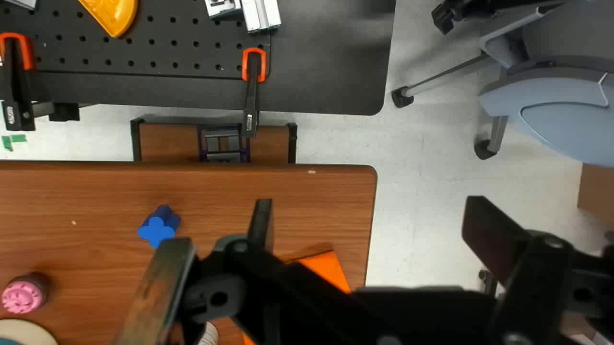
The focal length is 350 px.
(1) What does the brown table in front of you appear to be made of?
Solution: Wood or wood laminate
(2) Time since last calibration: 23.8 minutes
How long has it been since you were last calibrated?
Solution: It has been 23.8 minutes since my last calibration.
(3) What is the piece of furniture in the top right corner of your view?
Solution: A gray office chair
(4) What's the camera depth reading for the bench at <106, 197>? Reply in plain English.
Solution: As far as I can tell, the bench at <106, 197> is 46.1 centimeters from the camera.
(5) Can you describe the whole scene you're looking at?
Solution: I'm looking down at a brown wood-look table with a small blue object, a pink-topped round item and something orange on it. Beyond it is a black table with rows of holes and orange-and-black clamps along its edge. A gray wheeled chair stands on the pale floor to the right, and dark gripper parts fill the bottom of the view.
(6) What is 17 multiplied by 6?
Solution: 17 multiplied by 6 is 102.
